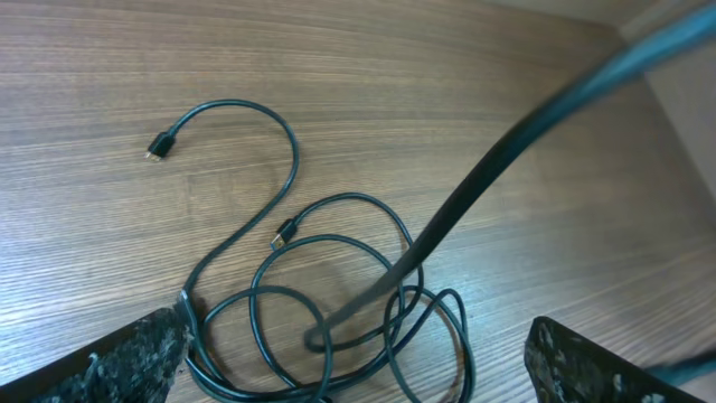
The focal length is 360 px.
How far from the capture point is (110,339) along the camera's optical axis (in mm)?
72

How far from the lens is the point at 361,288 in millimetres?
353

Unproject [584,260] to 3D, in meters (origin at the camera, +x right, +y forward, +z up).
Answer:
(0.315, 0.501, -0.081)

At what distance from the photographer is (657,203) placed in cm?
63.4

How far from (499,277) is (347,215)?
0.202 m

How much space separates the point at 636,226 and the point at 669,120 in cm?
36.6

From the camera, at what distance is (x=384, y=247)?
37.9cm

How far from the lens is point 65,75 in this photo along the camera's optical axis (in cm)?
31.2

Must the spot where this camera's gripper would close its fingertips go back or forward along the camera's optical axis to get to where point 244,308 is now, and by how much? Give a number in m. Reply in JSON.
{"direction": "forward", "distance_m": 0.209}

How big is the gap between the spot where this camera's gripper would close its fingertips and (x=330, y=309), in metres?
0.249

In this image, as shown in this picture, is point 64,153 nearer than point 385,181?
Yes

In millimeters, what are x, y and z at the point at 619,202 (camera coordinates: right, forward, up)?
(426, 588, 0)

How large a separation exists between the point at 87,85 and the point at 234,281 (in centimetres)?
21.6

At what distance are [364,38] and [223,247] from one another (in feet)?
1.077

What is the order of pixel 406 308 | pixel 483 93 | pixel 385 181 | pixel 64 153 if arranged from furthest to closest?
pixel 483 93
pixel 385 181
pixel 406 308
pixel 64 153

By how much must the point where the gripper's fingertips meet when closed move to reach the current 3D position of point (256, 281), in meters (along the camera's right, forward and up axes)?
(-0.087, 0.218, -0.035)

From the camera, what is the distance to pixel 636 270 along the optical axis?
54.1 cm

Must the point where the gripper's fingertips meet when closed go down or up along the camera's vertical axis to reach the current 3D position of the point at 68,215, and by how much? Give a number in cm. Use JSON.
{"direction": "up", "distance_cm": 2.4}

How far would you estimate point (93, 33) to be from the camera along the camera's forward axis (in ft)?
1.097

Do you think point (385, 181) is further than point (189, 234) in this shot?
Yes

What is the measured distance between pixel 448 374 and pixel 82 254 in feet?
1.109

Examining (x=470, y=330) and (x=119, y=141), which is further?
(x=470, y=330)

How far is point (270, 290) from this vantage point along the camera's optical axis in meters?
0.316

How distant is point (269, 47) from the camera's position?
410mm

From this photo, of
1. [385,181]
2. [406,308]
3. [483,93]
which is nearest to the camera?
[406,308]

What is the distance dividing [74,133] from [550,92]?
0.662 metres

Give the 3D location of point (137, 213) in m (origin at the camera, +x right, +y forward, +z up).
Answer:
(-0.183, 0.297, -0.009)
